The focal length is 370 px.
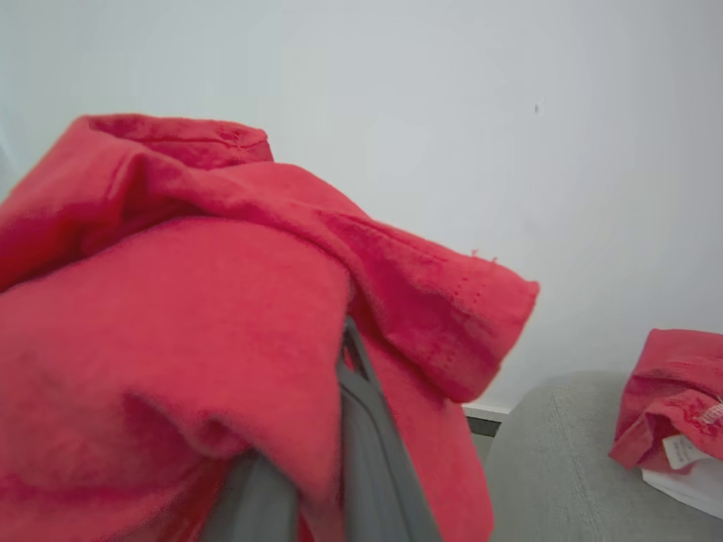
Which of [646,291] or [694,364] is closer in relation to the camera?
[694,364]

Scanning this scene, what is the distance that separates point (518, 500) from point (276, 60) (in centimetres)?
64.8

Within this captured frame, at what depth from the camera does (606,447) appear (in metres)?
0.317

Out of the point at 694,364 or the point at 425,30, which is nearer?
the point at 694,364

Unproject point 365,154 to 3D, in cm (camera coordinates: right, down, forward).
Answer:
(0.3, -18.3, 59.7)

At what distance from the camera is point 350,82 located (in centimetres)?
56.3

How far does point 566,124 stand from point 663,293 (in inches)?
11.70

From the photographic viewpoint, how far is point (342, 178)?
0.616 m

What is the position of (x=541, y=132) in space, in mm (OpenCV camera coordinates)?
(244, -189, 537)

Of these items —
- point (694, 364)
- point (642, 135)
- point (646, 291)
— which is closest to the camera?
point (694, 364)

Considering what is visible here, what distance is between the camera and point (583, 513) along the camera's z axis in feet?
0.918

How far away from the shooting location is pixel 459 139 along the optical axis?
0.562m

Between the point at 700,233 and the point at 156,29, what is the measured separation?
2.864ft

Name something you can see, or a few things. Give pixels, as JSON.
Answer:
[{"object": "garment", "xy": [148, 339]}]

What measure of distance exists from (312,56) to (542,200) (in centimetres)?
39.9

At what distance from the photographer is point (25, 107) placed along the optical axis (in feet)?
2.283

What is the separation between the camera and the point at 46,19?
61.9 centimetres

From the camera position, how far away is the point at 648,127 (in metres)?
0.508
